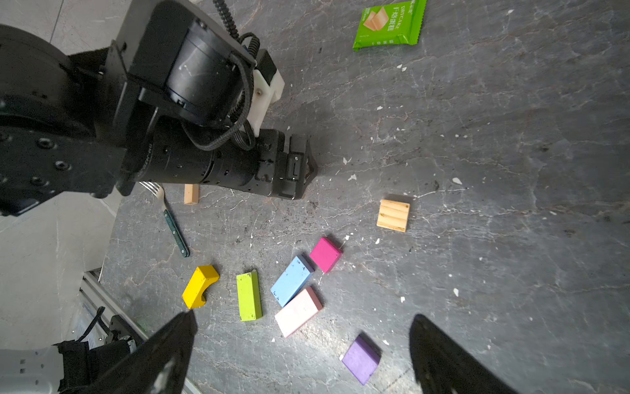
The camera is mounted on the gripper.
Operator: If the yellow block at (206, 275) and the purple block at (362, 359) swapped places, would the yellow block at (206, 275) end up farther from the camera than it is now?
Robot: no
Operator: With two side-by-side cameras at this spot, which would have the bigger pixel offset between views: the yellow block at (206, 275) or the purple block at (362, 359)?
Robot: the purple block
Operator: Counting pixel columns from the left edge, does the yellow block at (206, 275) come before the middle column?
Robot: yes
Operator: If you stuck a marker halfway between the yellow block at (206, 275) and the pink block at (303, 308), which side of the marker would the yellow block at (206, 275) be on, left or right?
Robot: left
